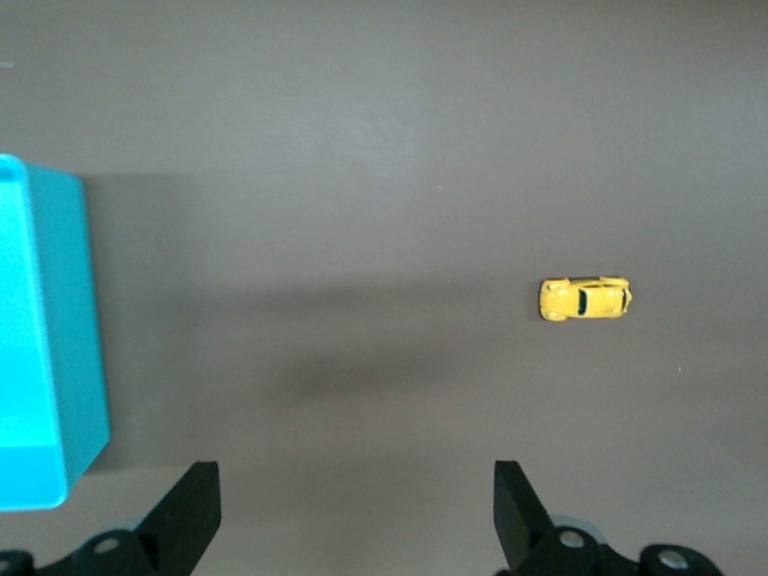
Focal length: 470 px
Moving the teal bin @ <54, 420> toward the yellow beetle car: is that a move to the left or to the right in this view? Right
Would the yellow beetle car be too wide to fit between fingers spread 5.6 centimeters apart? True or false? False
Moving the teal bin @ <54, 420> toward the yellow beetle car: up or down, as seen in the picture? Up
